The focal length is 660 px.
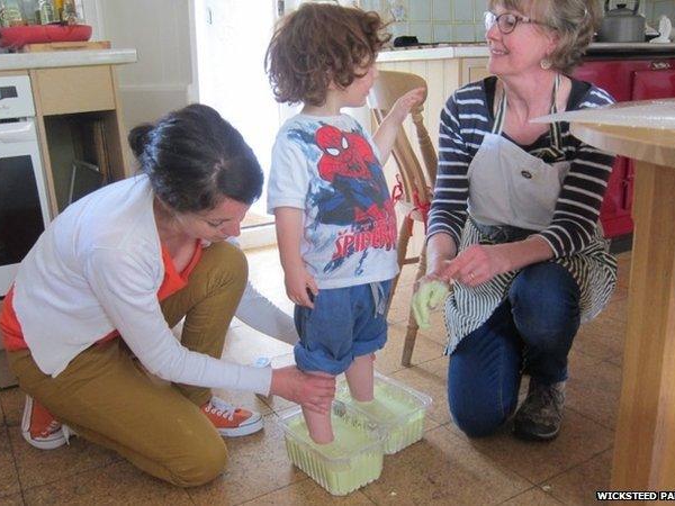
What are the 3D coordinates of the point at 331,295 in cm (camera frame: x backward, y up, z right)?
(-118, -8, -1)

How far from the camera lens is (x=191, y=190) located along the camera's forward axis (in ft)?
3.36

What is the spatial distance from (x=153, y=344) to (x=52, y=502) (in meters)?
0.44

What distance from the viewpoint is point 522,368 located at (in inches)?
56.5

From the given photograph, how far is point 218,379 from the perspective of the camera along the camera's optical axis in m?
1.14

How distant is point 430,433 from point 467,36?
2.18 meters

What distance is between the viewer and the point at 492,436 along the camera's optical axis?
1.42 m

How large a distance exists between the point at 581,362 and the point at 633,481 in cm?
76

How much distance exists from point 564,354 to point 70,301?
97cm

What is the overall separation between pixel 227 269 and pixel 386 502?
596 millimetres

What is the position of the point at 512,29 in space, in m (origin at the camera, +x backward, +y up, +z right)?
(-1.28, 0.44, 0.34)

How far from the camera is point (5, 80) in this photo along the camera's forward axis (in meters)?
1.65

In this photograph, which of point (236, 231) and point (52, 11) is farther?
point (52, 11)

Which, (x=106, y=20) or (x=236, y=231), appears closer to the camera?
(x=236, y=231)

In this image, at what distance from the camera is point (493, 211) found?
4.62ft

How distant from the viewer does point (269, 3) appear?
123 inches

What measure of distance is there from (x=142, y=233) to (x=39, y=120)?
0.82 m

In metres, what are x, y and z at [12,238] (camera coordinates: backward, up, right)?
(-1.76, 0.04, -0.87)

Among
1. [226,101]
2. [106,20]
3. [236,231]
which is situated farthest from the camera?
[226,101]

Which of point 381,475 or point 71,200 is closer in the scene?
point 381,475

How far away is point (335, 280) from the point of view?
1.18 m

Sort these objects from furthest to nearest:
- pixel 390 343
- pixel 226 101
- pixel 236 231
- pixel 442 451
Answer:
1. pixel 226 101
2. pixel 390 343
3. pixel 442 451
4. pixel 236 231

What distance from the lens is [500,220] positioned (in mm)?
1404
